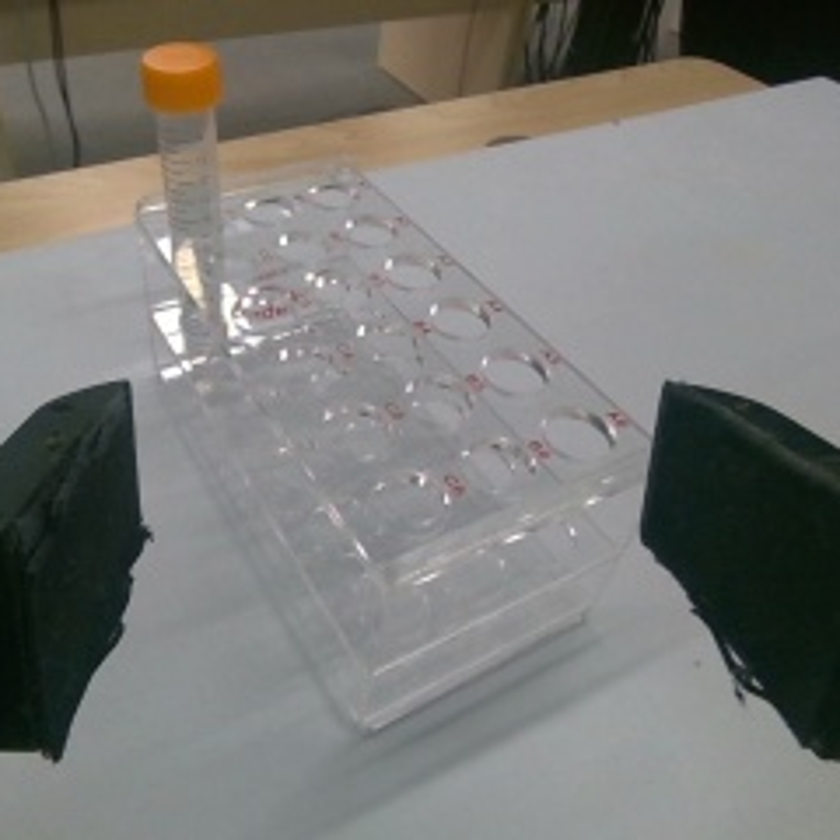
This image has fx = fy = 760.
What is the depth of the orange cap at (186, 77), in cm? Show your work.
True span ≈ 1.9 cm
Edge pixels: (145, 77), (218, 77)
Span in pixels = 218 - 145 = 73 px
Distance = focal length * true span / span in pixels = 760 * 1.9 / 73 = 19.8 cm
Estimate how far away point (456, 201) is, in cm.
39.2
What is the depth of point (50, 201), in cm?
41.3
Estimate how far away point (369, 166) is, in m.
0.456
